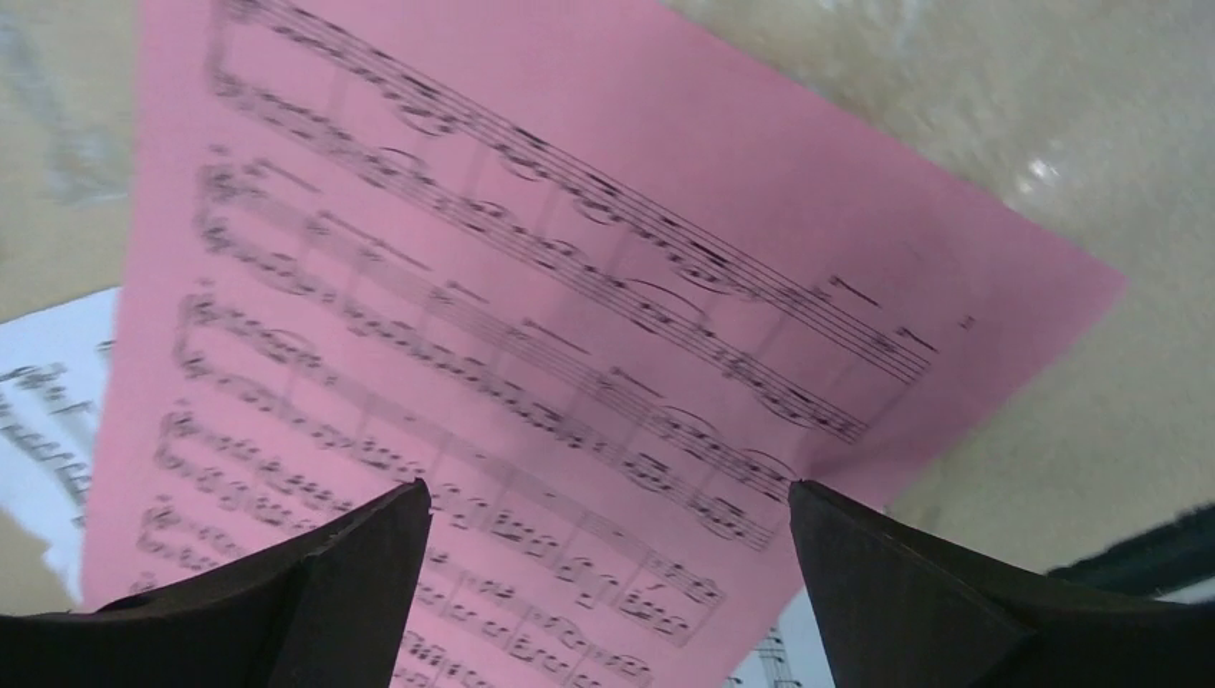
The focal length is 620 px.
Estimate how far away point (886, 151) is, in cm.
12.7
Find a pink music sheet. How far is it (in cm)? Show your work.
Position in the image: (546, 287)
Opposite edges: (122, 298), (1003, 399)
Size in pixels = √((1003 - 122)² + (399 - 298)²) = 887 px
True size ≈ 23.9 cm
Distance = focal length · true size / size in pixels = 620 · 23.9 / 887 = 16.7 cm
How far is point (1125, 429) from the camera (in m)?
0.140
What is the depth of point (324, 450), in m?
0.188
